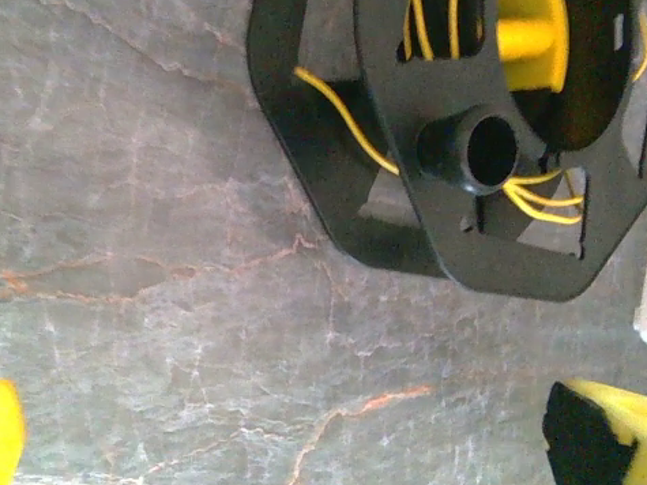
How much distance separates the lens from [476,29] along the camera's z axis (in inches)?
8.59

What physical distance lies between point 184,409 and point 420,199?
131 mm

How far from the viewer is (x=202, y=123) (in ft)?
0.711

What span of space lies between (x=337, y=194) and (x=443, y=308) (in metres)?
0.110

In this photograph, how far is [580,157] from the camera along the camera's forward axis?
271 mm

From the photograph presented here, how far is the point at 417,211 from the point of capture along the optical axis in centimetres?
20.4

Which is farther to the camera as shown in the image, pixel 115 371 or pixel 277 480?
pixel 277 480

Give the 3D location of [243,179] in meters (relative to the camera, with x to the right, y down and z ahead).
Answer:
(-0.035, -0.028, 0.232)

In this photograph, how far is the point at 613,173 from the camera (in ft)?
0.971

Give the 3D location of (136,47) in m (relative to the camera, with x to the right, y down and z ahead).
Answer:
(-0.071, -0.075, 0.195)

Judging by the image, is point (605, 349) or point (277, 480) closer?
point (277, 480)

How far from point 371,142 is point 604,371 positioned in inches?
12.71

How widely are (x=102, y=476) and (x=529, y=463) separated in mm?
315

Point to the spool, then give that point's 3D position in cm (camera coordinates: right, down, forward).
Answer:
(499, 89), at (7.2, -6.3, 22.4)

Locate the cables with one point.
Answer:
[348,120]

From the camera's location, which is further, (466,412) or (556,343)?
(556,343)

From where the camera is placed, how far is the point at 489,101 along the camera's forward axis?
0.726 ft

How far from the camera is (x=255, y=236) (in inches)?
9.43

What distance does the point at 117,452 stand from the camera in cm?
21.1
